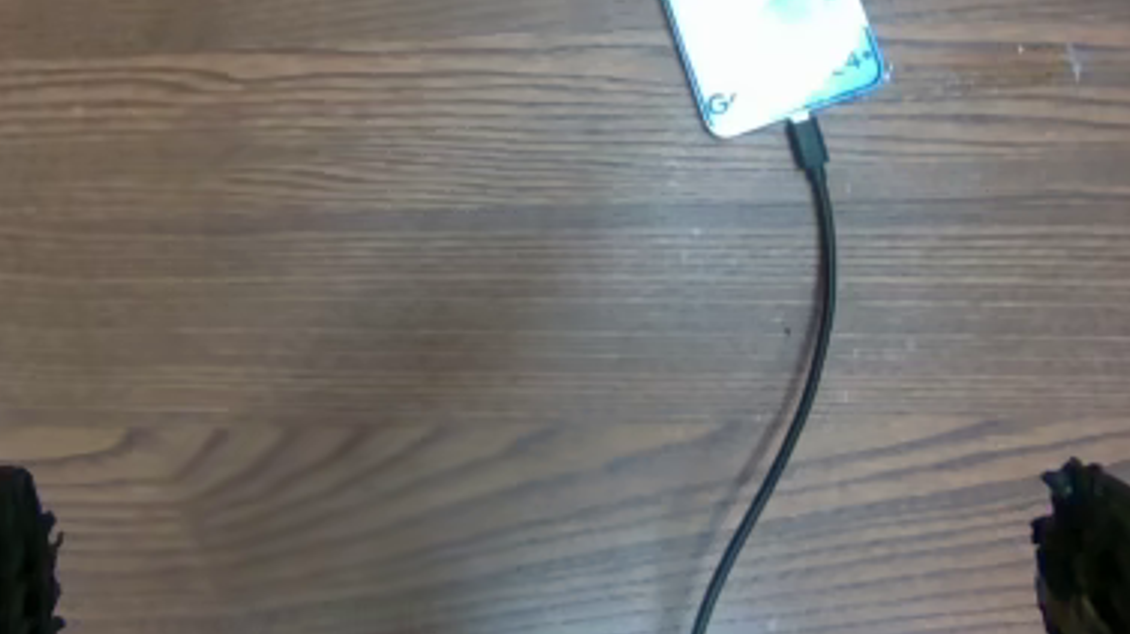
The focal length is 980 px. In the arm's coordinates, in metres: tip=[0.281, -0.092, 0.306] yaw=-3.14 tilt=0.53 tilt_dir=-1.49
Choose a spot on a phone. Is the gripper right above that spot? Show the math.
Phone: at (779, 55)
Going straight down, the gripper lands at: (550, 321)
Offset right in the picture ≈ 0.093 m
Offset up in the picture ≈ 0.110 m
Picture right, in the arm's axes = (cos(yaw), sin(yaw)) = (cos(-3.14), sin(-3.14)) = (-1.000, -0.002)
Picture up, in the arm's axes = (-sin(yaw), cos(yaw)) = (0.002, -1.000)
Move = offset right × picture right + offset up × picture up = 0.093 × (-1.000, -0.002) + 0.110 × (0.002, -1.000) = (-0.093, -0.110) m
Goal = tip + move = (0.281, -0.092) + (-0.093, -0.110) = (0.188, -0.202) m
Length of the move = √((-0.093)² + (-0.110)²) = 0.144 m
Lined up (within 0.02 m)? 0.144 ≥ 0.02, so no
